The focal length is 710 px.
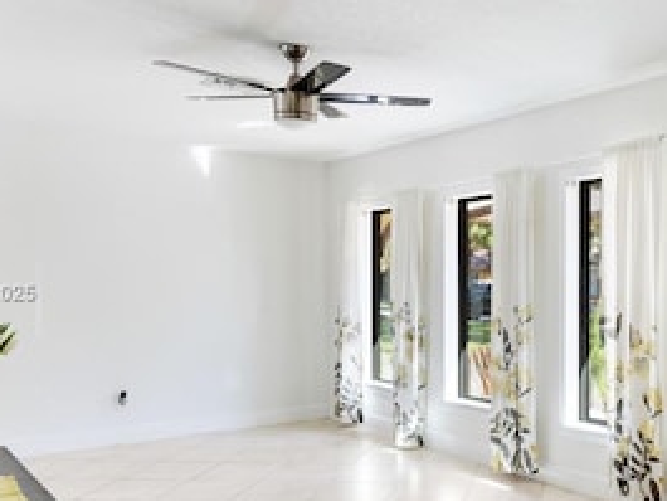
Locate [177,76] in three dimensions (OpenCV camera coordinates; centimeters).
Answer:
(-83, -99, 452)

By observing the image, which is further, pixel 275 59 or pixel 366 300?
pixel 366 300

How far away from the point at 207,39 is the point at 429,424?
133 inches

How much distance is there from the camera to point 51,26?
376 cm

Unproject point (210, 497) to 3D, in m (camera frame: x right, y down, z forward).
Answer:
(-0.72, 1.55, 4.66)

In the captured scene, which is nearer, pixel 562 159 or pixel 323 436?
pixel 562 159

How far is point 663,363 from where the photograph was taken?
3611 mm

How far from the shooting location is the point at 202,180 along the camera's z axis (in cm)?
675

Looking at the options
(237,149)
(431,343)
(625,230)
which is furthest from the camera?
(237,149)

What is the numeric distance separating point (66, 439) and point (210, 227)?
6.66 feet

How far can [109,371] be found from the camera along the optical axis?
632 centimetres

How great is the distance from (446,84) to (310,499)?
2.68 meters

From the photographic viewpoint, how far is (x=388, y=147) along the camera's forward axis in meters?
6.27

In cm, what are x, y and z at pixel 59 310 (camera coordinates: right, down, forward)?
(-200, 49, 617)

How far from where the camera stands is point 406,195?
586cm

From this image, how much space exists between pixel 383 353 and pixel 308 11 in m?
3.97

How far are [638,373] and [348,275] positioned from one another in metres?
3.40

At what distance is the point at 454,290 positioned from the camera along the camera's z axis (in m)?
5.66

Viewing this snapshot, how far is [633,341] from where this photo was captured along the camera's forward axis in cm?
377

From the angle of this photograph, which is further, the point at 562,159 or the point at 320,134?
the point at 320,134

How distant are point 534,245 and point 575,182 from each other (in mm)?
505

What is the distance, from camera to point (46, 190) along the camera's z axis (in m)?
6.17

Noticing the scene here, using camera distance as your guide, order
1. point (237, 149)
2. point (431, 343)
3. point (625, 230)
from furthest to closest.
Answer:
point (237, 149), point (431, 343), point (625, 230)
